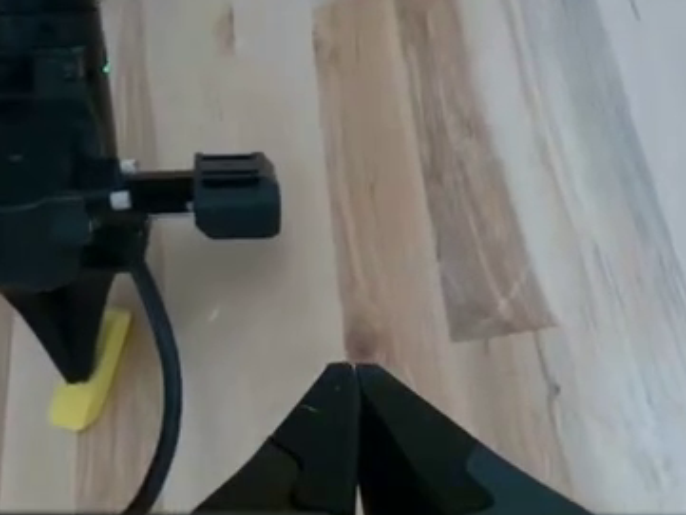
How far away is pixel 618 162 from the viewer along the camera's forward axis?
0.862 ft

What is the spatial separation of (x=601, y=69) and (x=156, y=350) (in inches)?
9.31

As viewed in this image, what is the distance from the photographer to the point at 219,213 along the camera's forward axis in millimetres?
228

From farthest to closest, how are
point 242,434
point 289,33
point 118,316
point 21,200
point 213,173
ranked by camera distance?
point 289,33
point 118,316
point 242,434
point 213,173
point 21,200

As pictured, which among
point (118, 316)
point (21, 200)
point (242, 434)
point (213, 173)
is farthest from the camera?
point (118, 316)

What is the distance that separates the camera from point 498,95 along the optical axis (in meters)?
0.288

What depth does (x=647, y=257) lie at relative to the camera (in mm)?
246

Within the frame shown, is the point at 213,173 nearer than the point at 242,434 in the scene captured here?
Yes

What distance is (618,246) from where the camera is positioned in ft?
0.822

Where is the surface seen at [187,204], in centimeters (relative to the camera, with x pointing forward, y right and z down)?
(23.4, -6.0, -2.0)

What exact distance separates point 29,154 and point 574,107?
0.719 ft

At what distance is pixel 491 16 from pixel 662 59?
78mm

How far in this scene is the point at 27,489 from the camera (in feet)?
0.910

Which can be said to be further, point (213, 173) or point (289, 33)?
point (289, 33)

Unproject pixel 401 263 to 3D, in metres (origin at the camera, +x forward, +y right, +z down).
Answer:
(0.271, 0.025, 0.003)

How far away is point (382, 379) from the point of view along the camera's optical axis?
0.321 feet

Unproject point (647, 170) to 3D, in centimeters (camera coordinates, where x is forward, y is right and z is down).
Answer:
(25.8, 12.1, -3.5)

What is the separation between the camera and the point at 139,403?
0.278 meters

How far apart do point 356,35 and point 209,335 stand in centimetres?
16.9

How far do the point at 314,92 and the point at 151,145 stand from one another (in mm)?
94

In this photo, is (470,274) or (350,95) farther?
(350,95)

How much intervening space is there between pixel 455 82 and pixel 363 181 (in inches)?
2.50

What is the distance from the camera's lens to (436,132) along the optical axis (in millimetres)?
290
